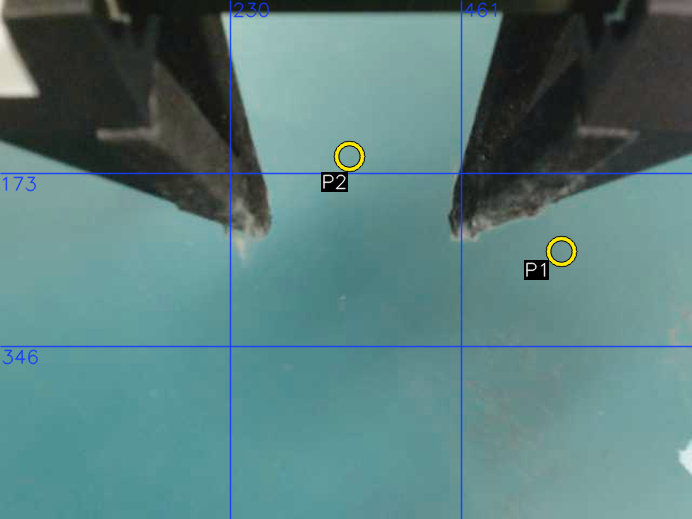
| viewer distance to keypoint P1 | 31 centimeters |
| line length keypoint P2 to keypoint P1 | 10 centimeters |
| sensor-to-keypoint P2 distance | 29 centimeters |
